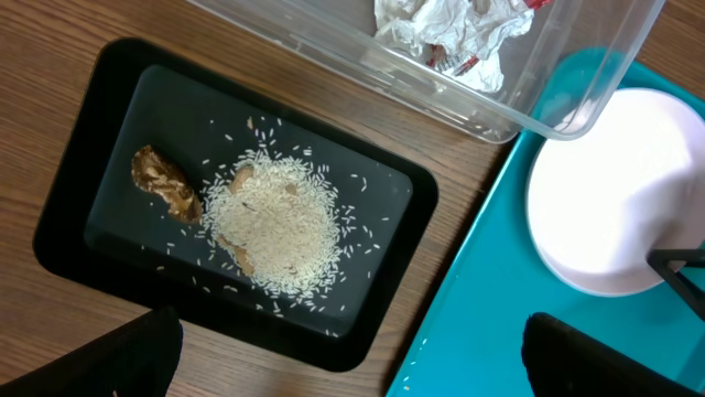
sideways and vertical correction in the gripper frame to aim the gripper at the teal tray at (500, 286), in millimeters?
The in-plane displacement from the gripper axis to the teal tray at (500, 286) amounts to 140 mm right and 152 mm down.
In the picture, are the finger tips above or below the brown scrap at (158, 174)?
In the picture, the finger tips are below the brown scrap at (158, 174).
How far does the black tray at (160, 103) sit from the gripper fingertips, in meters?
The black tray at (160, 103) is 0.273 m away.
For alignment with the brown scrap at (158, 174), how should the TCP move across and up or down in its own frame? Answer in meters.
It's 0.151 m left and 0.031 m down in the gripper's frame.
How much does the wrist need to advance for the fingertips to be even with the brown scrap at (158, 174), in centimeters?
Roughly 18.4 cm.
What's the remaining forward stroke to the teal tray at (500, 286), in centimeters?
Approx. 20.0 cm.
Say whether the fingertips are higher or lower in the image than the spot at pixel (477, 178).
The fingertips are lower in the image.
